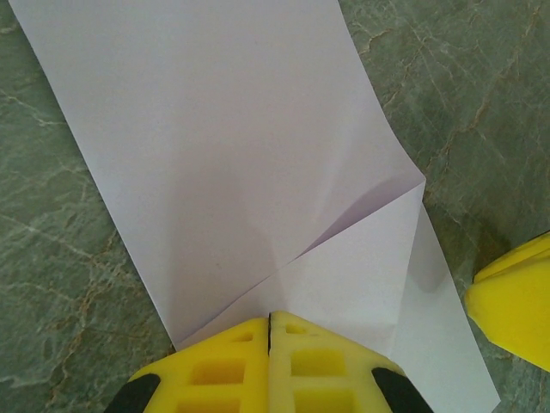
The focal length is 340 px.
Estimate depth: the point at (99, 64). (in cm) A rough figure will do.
The z-distance from the camera to the point at (99, 64) is 8 cm.

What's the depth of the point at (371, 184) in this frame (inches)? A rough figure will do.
The point at (371, 184) appears at a camera distance of 5 in.

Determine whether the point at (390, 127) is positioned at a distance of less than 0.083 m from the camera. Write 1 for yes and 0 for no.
0

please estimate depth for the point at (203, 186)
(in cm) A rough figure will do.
The camera sees the point at (203, 186) at a depth of 9 cm.

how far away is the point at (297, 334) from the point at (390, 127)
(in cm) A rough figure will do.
As the crow flies, the point at (390, 127) to the point at (297, 334) is 8 cm.

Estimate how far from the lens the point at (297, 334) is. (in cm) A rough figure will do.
The point at (297, 334) lies at roughly 8 cm from the camera.

